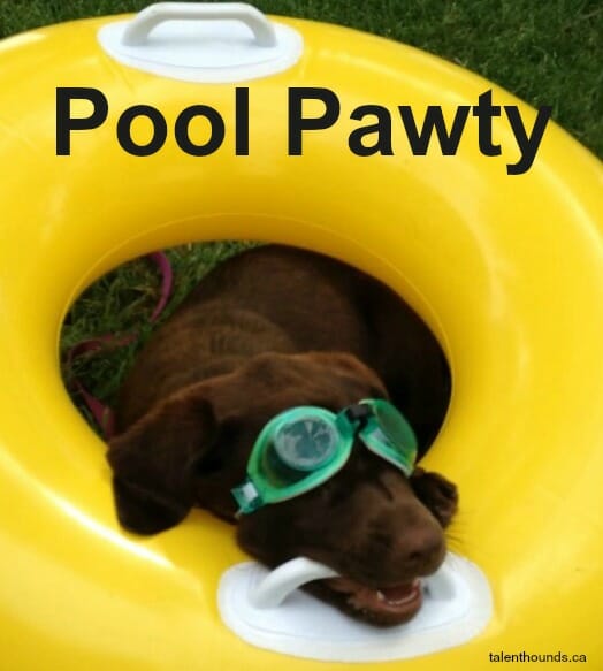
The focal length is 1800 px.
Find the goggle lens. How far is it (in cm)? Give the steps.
Position in the image: (306, 443)
Edges: (274, 448), (338, 437)
Span in pixels = sqrt((338 - 274)^2 + (448 - 437)^2) = 65 px
Actual span: about 4.5 cm
Depth = focal length * actual span / span in pixels = 1800 * 4.5 / 65 = 124.6 cm
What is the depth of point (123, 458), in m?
1.287
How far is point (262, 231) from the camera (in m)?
1.657
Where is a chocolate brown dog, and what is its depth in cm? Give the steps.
Position in the image: (264, 376)
Edges: (188, 300), (419, 604)
Span in pixels = sqrt((419 - 188)^2 + (604 - 300)^2) = 382 px
Actual span: about 28.0 cm
Depth = focal length * actual span / span in pixels = 1800 * 28.0 / 382 = 131.9 cm
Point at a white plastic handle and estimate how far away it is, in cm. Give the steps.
Position in the image: (321, 571)
Edges: (254, 589), (452, 580)
Span in pixels = sqrt((452 - 254)^2 + (589 - 580)^2) = 198 px
Actual span: about 13.7 cm
Depth = focal length * actual span / span in pixels = 1800 * 13.7 / 198 = 124.5 cm
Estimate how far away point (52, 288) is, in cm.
148.3
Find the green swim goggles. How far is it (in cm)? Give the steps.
Position in the image: (321, 448)
Edges: (234, 489), (404, 420)
Span in pixels = sqrt((404 - 234)^2 + (489 - 420)^2) = 183 px
Actual span: about 12.8 cm
Depth = focal length * actual span / span in pixels = 1800 * 12.8 / 183 = 125.9 cm
